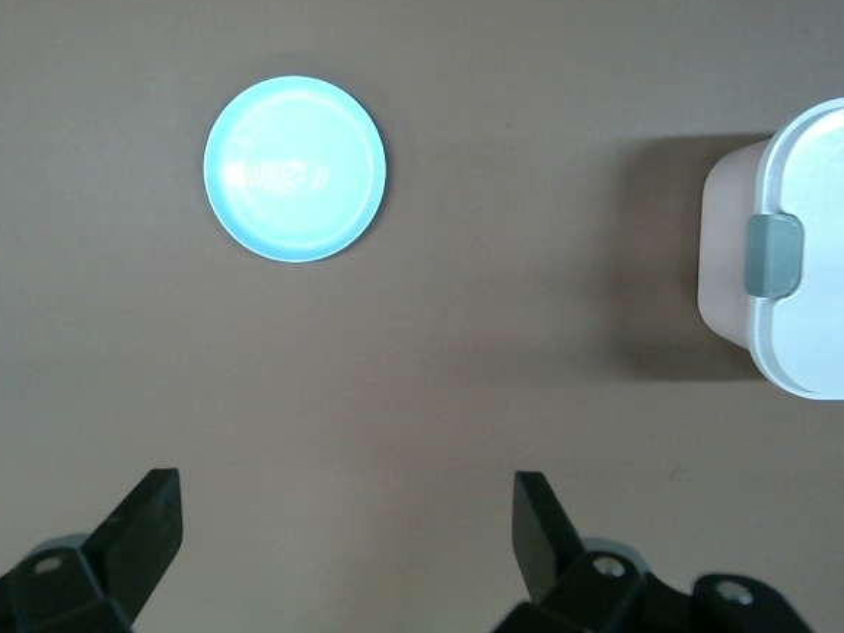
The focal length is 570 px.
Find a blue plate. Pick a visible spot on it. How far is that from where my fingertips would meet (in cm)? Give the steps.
Where the fingertips would meet: at (346, 503), depth ≈ 16.4 cm
Blue plate: at (295, 165), depth ≈ 58.7 cm
Ahead = object depth − fingertip depth = 58.7 − 16.4 = 42.3 cm
Right of the fingertips ≈ -8.0 cm
Down from the fingertips ≈ -19.1 cm
Total distance = √(ahead² + right² + down²) = √(42.3² + (-8.0)² + (-19.1)²) = 47.1 cm
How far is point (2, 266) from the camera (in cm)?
61.0
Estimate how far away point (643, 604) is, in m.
0.098
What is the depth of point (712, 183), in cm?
56.1
